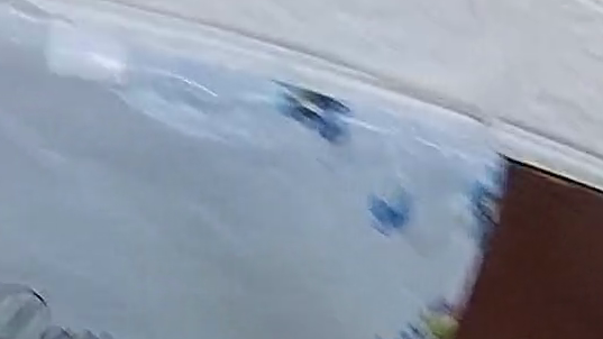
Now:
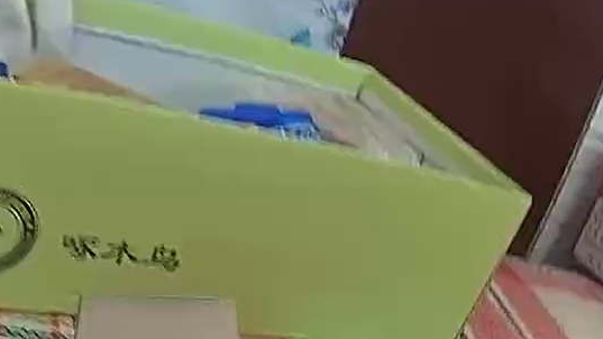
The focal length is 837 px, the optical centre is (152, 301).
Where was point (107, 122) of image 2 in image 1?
out of view
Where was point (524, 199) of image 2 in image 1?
out of view
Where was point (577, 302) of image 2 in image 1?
out of view
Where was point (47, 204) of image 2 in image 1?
out of view
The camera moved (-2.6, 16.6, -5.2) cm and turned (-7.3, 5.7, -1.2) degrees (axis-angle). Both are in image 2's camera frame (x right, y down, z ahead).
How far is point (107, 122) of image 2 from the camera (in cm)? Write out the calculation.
In image 1: out of view, so can't triangulate
Estimated depth ≈ 26.7 cm
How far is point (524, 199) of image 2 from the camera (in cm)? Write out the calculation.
In image 1: out of view, so can't triangulate
Estimated depth ≈ 33.8 cm
